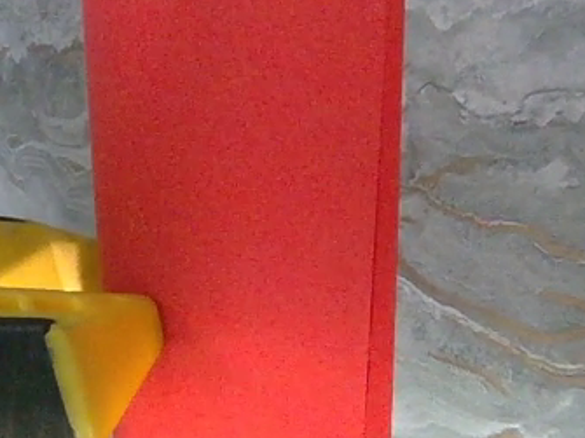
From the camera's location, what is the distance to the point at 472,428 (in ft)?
0.428

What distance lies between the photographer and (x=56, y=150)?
0.249m

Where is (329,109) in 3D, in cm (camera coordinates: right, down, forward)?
(0.8, -2.3, 14.1)

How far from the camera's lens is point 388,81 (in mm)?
133

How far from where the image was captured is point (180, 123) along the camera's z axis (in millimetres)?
166

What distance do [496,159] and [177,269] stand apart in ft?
0.292

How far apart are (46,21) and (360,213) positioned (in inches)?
6.20

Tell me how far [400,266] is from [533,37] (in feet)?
0.166

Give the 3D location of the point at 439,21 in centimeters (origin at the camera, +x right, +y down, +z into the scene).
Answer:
(2.7, -3.6, 12.4)

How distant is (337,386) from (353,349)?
0.035 feet

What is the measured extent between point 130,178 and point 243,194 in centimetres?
4.0

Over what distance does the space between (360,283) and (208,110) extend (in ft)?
0.178

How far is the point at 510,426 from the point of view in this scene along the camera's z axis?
0.124 m

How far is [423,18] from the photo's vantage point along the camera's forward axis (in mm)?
126

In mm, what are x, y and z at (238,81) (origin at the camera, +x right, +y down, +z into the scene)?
(-12, -31, 154)

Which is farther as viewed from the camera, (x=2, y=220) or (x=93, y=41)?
(x=2, y=220)

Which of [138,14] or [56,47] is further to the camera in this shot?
[56,47]

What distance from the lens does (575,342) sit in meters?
0.113

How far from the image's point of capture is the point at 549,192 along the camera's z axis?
0.113 m

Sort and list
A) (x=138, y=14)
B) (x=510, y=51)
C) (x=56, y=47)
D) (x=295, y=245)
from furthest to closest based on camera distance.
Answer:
(x=56, y=47), (x=138, y=14), (x=295, y=245), (x=510, y=51)

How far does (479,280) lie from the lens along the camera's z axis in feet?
0.410

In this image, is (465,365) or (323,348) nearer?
(465,365)

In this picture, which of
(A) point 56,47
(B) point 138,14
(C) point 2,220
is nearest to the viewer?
(B) point 138,14
